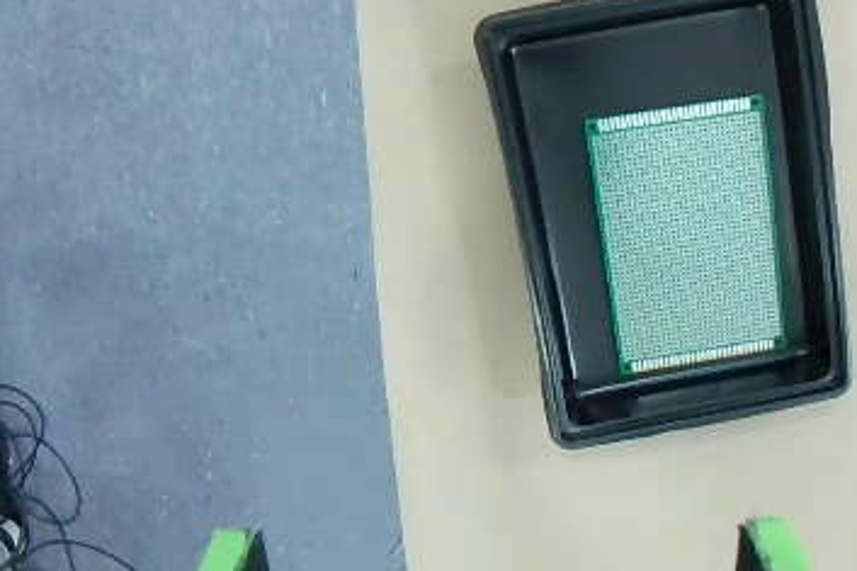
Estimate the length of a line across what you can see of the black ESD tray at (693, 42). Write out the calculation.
Physical size ≈ 13.3 cm
Edge pixels: (520, 232), (831, 180)
Size in pixels = √((831 − 520)² + (232 − 180)²) = 315 px
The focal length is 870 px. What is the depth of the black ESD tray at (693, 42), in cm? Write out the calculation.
Depth = focal length × physical size / size in pixels = 870 × 13.3 / 315 = 36.7 cm
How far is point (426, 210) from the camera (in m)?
0.388
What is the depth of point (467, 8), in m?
0.362
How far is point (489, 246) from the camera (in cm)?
39.1
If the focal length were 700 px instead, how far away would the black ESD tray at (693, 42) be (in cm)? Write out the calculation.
Depth = focal length × physical size / size in pixels = 700 × 13.3 / 315 = 29.6 cm
